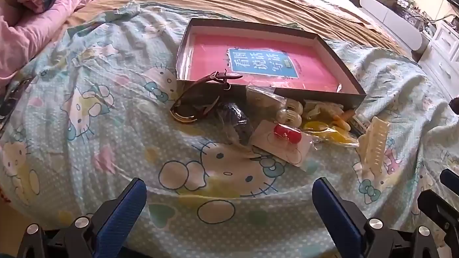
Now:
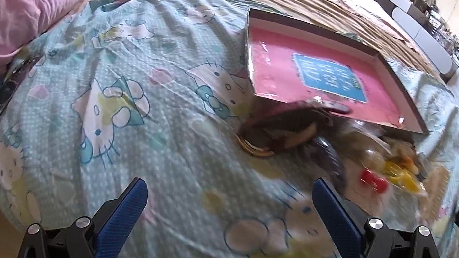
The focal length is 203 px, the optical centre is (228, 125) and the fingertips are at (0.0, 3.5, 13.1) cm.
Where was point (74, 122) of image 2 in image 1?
[63, 117]
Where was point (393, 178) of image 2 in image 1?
[315, 132]
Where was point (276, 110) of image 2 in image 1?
[189, 87]
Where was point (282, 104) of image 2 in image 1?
[193, 83]
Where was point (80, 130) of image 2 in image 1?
[68, 121]
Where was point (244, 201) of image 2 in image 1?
[170, 150]
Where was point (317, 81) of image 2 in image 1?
[245, 67]
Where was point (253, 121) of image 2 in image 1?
[181, 99]
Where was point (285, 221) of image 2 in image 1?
[202, 164]
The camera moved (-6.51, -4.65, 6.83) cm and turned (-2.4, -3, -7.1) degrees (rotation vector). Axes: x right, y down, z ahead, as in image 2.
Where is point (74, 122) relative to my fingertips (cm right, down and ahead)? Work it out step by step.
Match in image 1: (63, 117)
Lens distortion: too large to triangulate
Depth ~ 16.2 cm
Right of the camera ~ -15.5 cm
Down from the camera ~ -0.3 cm
From the fingertips = (right, down, depth) - fingertips = (-15.5, -0.3, 16.2) - (0.0, 3.5, 13.1) = (-15.5, -3.8, 3.1) cm
Would the fingertips close on that exact spot? no
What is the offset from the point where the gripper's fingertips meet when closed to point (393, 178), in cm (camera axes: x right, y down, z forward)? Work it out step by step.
Match in image 1: (315, 132)
Lens distortion: too large to triangulate
Depth ~ 17.0 cm
Right of the camera ~ 18.9 cm
Down from the camera ~ 6.1 cm
From the fingertips = (right, down, depth) - fingertips = (18.9, 6.1, 17.0) - (0.0, 3.5, 13.1) = (18.9, 2.6, 3.9) cm
Would the fingertips close on that exact spot? no
